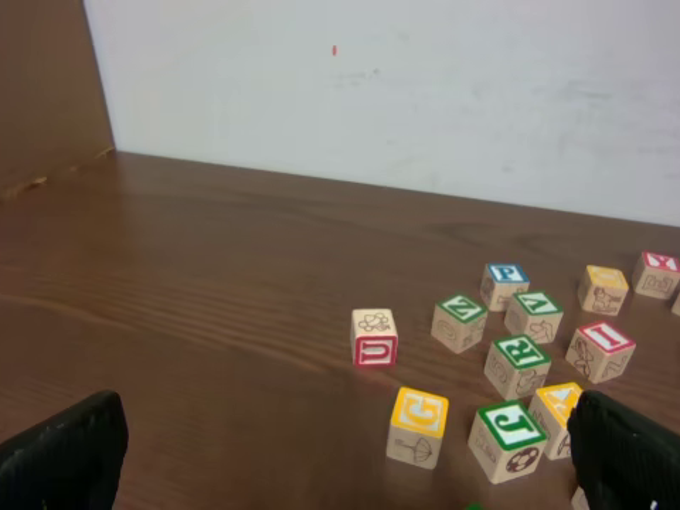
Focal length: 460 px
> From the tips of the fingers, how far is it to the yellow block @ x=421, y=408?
Around 7.3 inches to the yellow block @ x=421, y=408.
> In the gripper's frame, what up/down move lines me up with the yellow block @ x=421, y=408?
Move the gripper 4.9 inches down.
